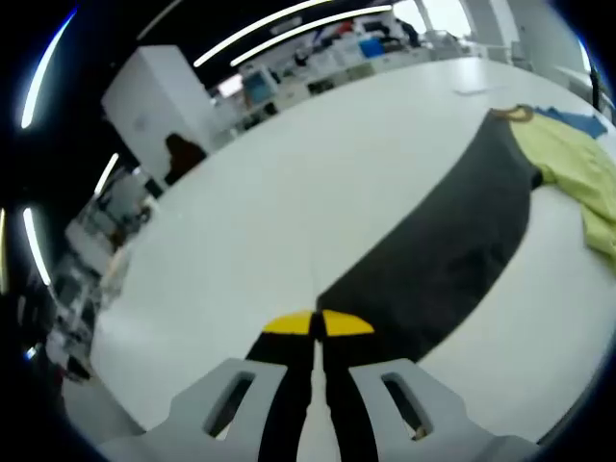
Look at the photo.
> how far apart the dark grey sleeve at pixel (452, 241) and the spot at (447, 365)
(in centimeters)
10.5 centimeters
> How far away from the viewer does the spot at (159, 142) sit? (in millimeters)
1922 millimeters
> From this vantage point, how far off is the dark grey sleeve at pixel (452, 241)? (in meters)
0.151 meters
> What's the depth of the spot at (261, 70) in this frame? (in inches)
63.8 inches
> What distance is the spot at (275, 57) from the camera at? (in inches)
173.3 inches
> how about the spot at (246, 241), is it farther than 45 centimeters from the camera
no
